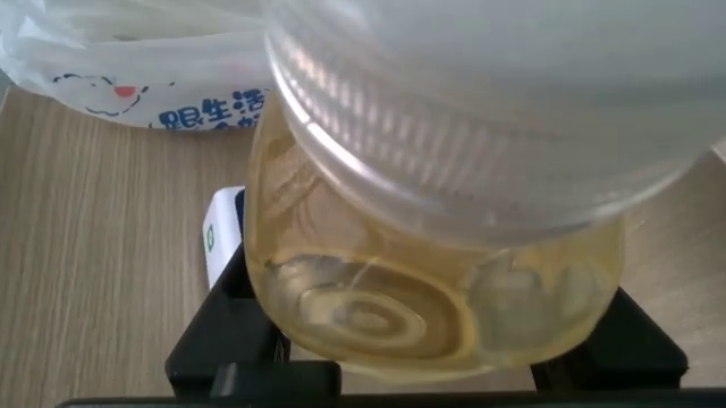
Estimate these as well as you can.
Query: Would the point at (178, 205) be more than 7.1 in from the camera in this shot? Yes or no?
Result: yes
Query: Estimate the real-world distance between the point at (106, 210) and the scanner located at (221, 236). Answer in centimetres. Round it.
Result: 11 cm
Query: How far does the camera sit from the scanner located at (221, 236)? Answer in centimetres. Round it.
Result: 25 cm
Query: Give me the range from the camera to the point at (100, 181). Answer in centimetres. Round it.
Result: 29 cm
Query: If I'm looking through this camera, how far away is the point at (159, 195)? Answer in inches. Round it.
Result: 12 in
